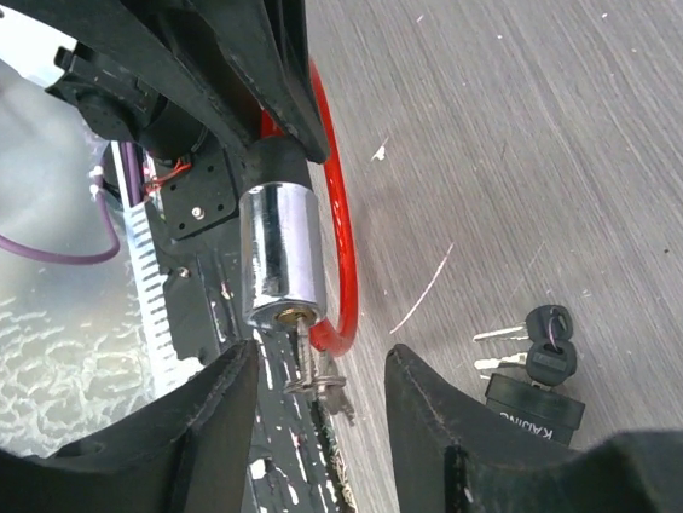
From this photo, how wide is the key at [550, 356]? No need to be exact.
30 mm
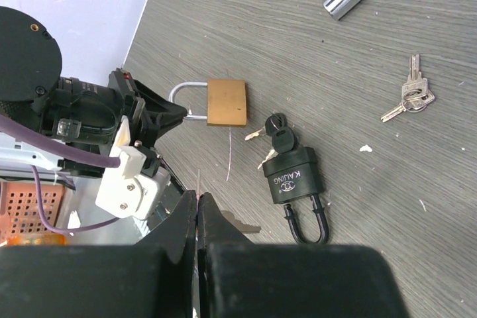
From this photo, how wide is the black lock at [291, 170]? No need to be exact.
52 mm
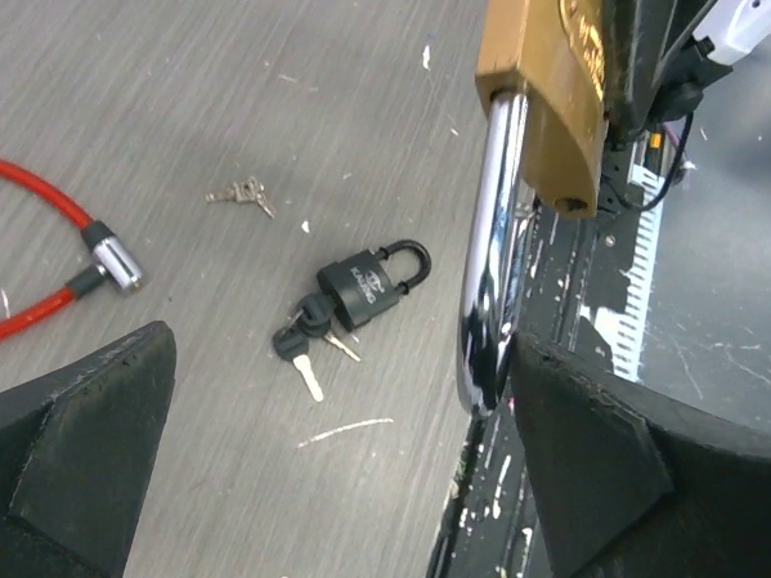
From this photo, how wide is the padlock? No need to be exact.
50 mm
